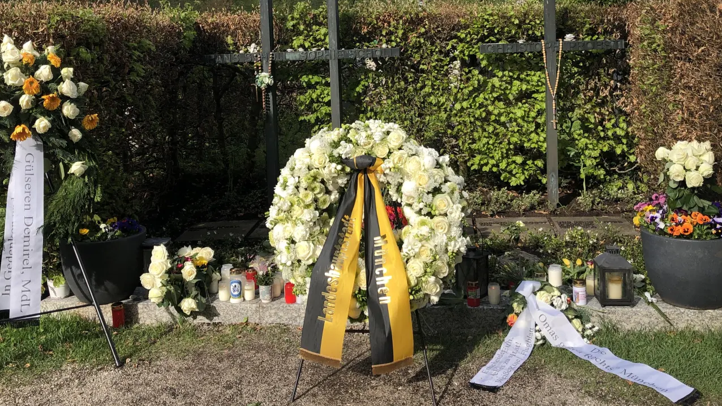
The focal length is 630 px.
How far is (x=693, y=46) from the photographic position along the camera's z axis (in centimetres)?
364

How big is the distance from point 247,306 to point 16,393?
1.28 metres

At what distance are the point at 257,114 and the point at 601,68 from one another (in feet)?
11.5

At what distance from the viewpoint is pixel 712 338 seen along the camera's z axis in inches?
131

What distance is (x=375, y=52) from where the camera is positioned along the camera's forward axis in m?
5.69

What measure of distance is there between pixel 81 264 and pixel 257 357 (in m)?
1.07

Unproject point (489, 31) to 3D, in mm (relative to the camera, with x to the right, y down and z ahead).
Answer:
(1232, -1642, 6015)

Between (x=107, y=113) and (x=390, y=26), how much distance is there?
2.87 metres

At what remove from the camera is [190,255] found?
3901 mm

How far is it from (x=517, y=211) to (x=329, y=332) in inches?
138

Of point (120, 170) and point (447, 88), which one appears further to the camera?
point (447, 88)

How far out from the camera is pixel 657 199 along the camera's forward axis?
371 centimetres

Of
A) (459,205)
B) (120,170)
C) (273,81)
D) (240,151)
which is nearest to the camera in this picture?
(459,205)

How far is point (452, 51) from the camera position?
6069 millimetres

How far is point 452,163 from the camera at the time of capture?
6.41 m

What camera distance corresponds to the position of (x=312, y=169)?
2950mm

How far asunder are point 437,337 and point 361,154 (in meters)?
1.22

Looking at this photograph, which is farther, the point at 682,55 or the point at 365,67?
the point at 365,67

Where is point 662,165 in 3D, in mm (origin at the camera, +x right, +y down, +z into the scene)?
(2001, -252, 4250)

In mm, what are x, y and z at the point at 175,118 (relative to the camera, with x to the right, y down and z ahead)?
(-1807, -822, 5996)

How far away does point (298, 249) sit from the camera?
296 cm

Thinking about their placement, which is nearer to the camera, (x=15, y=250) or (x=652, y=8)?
(x=15, y=250)

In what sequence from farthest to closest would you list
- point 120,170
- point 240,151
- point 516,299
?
point 240,151 > point 120,170 > point 516,299
